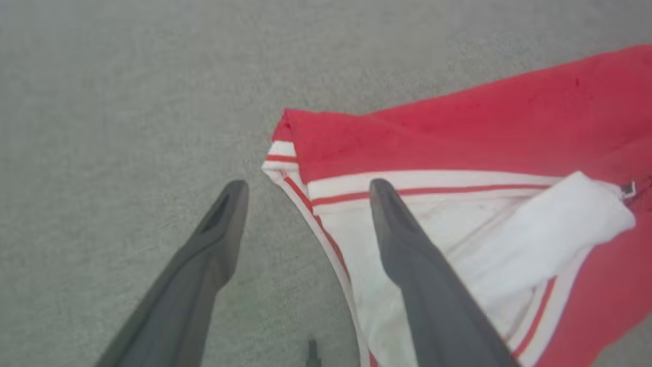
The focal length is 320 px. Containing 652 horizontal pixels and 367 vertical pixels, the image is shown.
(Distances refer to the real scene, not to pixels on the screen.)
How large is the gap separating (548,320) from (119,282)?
0.733 ft

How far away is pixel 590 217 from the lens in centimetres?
15.3

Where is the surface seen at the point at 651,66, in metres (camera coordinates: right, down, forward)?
(0.239, -0.085, 0.217)

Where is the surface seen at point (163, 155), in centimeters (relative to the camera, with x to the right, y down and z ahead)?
(-9.9, -1.8, 19.0)

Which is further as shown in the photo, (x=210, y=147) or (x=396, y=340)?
(x=210, y=147)

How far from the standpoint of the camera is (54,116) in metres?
0.200

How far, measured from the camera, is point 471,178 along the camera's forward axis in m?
0.182

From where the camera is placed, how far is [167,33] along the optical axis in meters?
0.231

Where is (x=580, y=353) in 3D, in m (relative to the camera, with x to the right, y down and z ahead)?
(0.135, 0.091, 0.167)

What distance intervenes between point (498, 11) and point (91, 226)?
0.325 m

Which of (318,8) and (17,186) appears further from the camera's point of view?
(318,8)

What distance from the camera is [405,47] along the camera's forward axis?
22.8 centimetres

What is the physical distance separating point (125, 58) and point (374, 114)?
0.184 m

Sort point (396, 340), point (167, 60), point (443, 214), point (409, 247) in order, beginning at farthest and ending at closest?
point (167, 60), point (443, 214), point (396, 340), point (409, 247)

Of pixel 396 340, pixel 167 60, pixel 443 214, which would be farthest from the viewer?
pixel 167 60

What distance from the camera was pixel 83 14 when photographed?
245 mm

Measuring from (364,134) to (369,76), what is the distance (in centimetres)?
5.6

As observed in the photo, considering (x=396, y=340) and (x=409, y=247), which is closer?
(x=409, y=247)

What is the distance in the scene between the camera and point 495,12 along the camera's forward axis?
24.5 cm

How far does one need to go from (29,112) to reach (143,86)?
0.078m

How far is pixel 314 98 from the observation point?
8.18 inches

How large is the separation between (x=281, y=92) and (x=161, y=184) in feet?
0.310

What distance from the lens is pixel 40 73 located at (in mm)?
216
